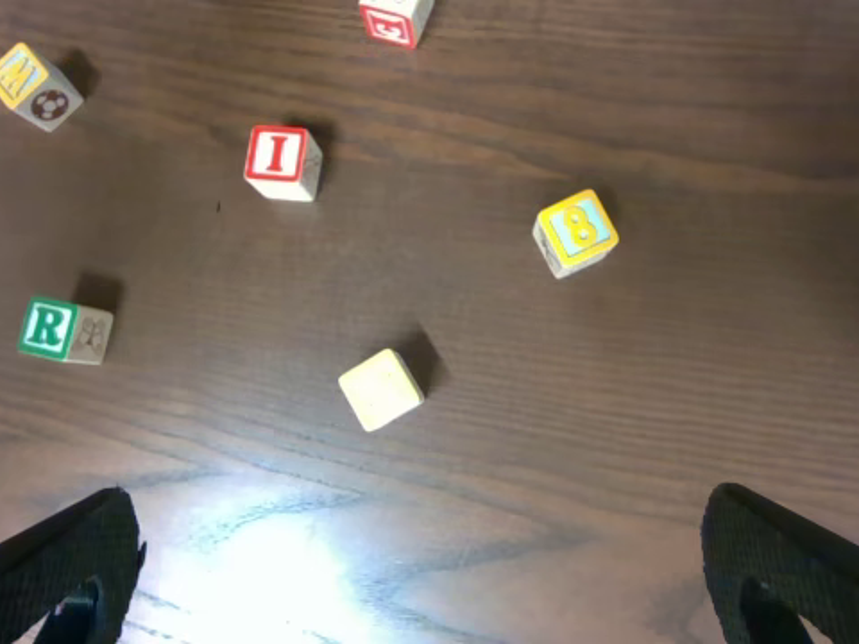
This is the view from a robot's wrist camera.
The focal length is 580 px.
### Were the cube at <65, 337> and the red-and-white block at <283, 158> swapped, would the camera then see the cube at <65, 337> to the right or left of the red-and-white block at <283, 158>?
Right

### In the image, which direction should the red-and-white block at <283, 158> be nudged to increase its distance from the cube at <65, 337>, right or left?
Right

